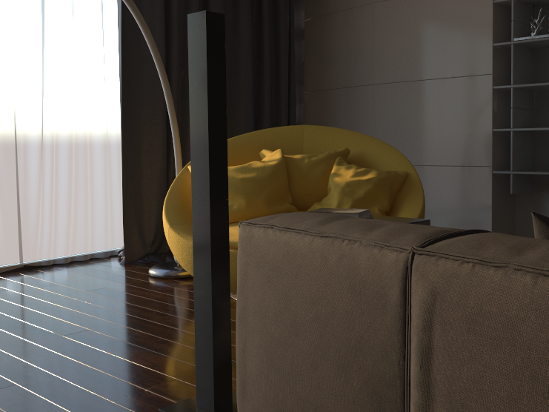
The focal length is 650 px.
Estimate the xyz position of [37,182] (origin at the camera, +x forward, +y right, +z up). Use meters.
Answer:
(4.89, -1.64, 0.17)

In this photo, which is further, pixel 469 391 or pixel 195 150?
pixel 195 150

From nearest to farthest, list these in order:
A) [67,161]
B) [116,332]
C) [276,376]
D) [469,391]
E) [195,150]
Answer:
1. [469,391]
2. [276,376]
3. [195,150]
4. [116,332]
5. [67,161]

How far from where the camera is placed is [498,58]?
474 centimetres

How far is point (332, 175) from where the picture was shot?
390 cm

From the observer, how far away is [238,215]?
3.77 meters

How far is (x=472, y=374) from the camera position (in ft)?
3.54

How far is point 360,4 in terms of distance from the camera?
5631mm

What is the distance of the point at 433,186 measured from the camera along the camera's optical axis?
5166 millimetres

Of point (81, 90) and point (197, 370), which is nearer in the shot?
point (197, 370)

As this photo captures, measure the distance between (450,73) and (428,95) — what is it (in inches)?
10.3

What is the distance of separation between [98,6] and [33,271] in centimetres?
201

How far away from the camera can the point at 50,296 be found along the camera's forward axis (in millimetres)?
4034

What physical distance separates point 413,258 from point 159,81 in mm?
4189

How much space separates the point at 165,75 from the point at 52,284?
4.92 feet

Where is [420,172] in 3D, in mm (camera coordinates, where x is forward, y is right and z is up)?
(5250, 1194, 276)

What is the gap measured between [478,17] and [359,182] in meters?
1.94

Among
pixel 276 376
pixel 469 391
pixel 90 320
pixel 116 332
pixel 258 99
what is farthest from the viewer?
pixel 258 99

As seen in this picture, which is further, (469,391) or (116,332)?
(116,332)

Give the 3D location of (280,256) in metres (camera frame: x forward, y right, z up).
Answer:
(1.61, 0.02, -0.12)

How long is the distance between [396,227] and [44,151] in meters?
4.06

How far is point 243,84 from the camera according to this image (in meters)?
5.81

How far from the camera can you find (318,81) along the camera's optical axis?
245 inches
